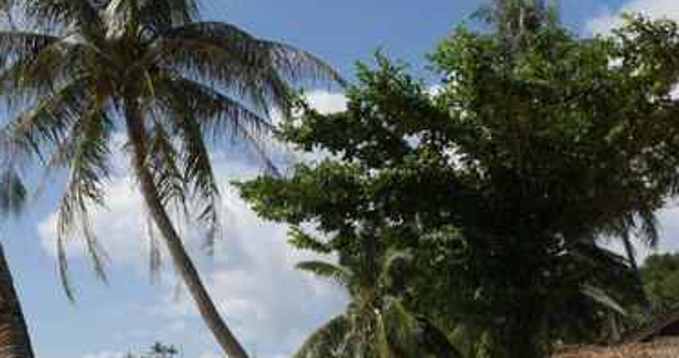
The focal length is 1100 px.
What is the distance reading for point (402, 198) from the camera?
16769 mm

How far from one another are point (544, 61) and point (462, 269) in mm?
3560

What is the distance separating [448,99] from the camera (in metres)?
16.5

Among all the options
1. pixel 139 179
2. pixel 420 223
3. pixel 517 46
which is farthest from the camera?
pixel 517 46

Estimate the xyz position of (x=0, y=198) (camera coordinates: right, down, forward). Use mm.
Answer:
(-5029, 290, 16164)

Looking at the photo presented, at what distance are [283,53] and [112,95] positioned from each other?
244 centimetres

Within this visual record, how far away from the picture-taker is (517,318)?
1794 centimetres

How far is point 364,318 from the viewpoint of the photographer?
24.8 meters

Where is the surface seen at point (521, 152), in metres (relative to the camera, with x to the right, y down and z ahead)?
(2.69, -0.40, 16.60)

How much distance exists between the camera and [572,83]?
15744 millimetres

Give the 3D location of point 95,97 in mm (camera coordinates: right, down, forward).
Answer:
(-3328, -1107, 14882)

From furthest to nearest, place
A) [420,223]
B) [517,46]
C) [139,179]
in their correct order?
1. [517,46]
2. [420,223]
3. [139,179]

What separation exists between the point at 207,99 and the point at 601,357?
6362mm

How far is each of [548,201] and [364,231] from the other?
2.97 m

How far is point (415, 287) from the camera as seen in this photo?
19.7 m

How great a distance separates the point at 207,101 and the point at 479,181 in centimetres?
452

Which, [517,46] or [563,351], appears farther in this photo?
[517,46]

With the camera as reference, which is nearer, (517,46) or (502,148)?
(502,148)

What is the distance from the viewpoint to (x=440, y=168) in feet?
55.2

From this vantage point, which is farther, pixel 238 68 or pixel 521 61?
pixel 521 61

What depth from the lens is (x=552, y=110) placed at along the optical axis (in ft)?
51.8

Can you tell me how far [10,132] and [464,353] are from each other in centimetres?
1570

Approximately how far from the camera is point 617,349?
1509 centimetres
